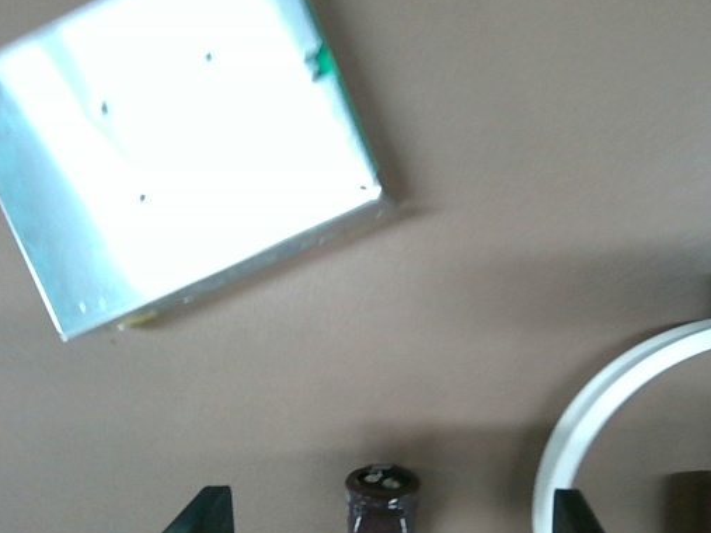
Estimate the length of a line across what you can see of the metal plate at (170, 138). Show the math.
Actual size ≈ 13.1 cm
Edge pixels: (3, 212), (336, 63)
Apparent size = √((336 - 3)² + (212 - 63)²) = 365 px
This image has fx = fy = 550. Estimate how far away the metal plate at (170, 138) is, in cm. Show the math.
Distance = focal length · actual size / apparent size = 550 · 13.1 / 365 = 19.7 cm
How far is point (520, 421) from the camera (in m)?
0.223
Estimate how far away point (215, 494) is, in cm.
14.2
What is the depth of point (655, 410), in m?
0.218
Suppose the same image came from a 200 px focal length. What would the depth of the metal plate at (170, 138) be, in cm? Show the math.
Distance = focal length · actual size / apparent size = 200 · 13.1 / 365 = 7.2 cm
